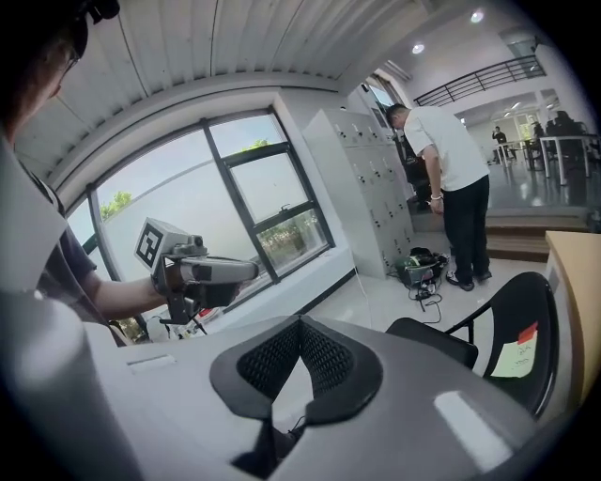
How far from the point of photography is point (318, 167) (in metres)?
1.420

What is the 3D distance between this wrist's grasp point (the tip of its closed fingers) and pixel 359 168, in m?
1.394

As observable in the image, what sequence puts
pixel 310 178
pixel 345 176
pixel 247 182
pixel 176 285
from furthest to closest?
pixel 310 178 > pixel 247 182 > pixel 345 176 > pixel 176 285

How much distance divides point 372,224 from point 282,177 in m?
1.143

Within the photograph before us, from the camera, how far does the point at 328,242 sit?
195.9cm

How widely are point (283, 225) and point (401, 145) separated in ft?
7.507

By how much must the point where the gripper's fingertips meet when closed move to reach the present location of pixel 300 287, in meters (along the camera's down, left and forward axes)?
(0.402, 0.013, 1.358)

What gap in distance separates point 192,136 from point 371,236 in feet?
7.356

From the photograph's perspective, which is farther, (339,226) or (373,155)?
(339,226)

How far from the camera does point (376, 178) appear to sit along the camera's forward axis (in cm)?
126.7

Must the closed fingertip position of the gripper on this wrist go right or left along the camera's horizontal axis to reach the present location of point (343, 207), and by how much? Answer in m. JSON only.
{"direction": "right", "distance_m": 0.441}

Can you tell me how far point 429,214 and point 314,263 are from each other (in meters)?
1.848

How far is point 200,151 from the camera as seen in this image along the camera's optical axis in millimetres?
1209

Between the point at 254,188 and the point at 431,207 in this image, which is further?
the point at 431,207

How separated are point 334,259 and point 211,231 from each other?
138.5 centimetres

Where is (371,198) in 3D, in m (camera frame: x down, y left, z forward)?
(-0.429, -0.657, 1.235)

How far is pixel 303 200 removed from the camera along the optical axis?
173.0 centimetres

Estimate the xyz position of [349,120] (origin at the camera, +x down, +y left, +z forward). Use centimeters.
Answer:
(-123.2, -47.8, 111.8)

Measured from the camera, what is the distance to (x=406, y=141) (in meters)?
1.545

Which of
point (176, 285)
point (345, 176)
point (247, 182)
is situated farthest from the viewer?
point (247, 182)

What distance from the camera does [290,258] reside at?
1.751m

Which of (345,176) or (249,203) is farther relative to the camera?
(249,203)

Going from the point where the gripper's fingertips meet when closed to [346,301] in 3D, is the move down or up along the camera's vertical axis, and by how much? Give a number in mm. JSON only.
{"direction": "down", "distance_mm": 547}

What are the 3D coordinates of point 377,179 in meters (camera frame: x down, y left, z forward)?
(-0.651, -0.761, 1.275)

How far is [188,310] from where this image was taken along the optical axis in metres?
0.170

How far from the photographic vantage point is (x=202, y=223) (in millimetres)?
1268

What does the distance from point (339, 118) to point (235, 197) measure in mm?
1294
